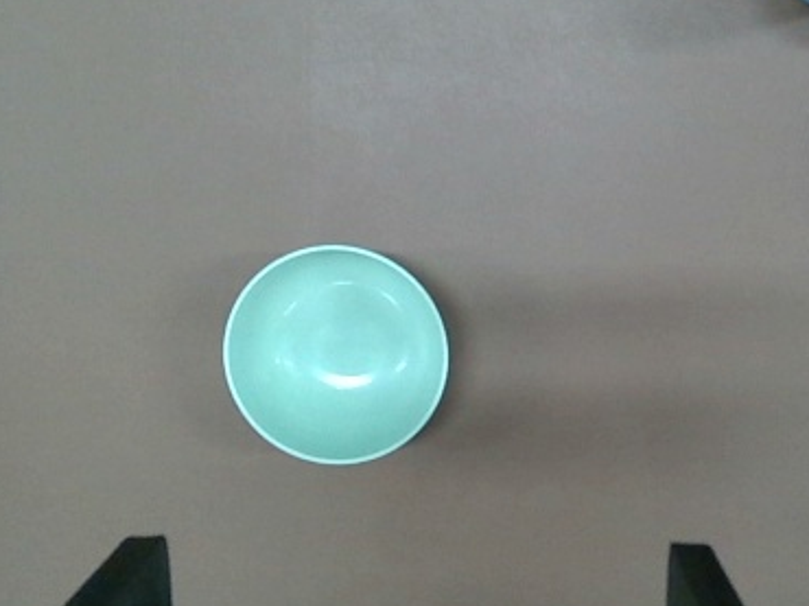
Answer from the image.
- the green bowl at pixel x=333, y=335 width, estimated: 13.8 centimeters.
